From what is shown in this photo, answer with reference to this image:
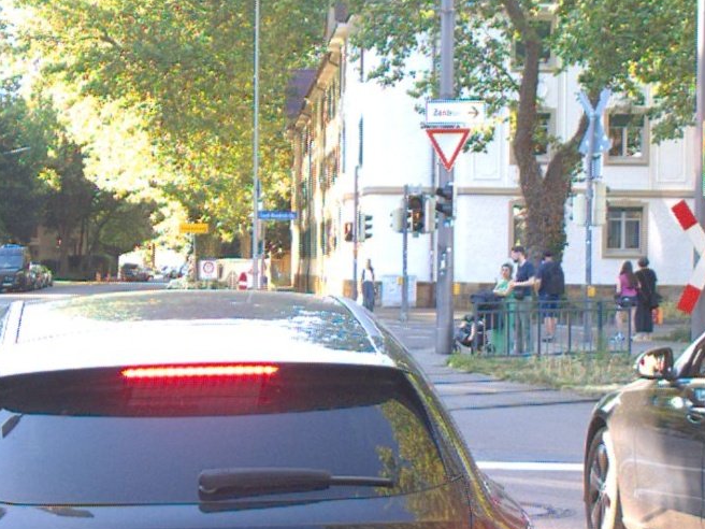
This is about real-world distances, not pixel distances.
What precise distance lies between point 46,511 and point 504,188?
5567 centimetres

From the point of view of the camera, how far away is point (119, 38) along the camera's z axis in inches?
2861

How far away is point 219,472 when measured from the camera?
12.4 feet

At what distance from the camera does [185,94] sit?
65.9 m

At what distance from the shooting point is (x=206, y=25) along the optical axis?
64092 millimetres

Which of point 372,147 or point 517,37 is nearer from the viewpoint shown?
point 517,37

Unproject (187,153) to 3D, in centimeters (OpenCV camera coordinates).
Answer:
(-606, -390, 6361)

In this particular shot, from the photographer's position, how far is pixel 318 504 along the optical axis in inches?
149

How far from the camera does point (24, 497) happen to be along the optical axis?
371cm

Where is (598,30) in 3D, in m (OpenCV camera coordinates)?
(5.07, -4.64, 36.87)

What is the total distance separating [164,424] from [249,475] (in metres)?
0.33

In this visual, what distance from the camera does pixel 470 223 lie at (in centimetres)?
5914

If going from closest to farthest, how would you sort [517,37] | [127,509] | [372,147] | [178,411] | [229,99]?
[127,509] < [178,411] < [517,37] < [372,147] < [229,99]

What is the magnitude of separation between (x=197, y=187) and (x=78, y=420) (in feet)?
193

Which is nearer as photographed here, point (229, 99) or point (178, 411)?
point (178, 411)

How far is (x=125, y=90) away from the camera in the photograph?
69252 mm

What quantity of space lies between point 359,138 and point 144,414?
60.2 meters

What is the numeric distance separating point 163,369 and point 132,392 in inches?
5.0

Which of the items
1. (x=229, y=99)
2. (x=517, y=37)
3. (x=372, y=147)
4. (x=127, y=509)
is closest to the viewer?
(x=127, y=509)

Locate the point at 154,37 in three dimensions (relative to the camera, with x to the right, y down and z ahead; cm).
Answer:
(-711, -780, 6196)

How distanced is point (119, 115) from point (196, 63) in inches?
215

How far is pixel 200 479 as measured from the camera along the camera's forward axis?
382 centimetres

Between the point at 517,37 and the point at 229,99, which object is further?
the point at 229,99
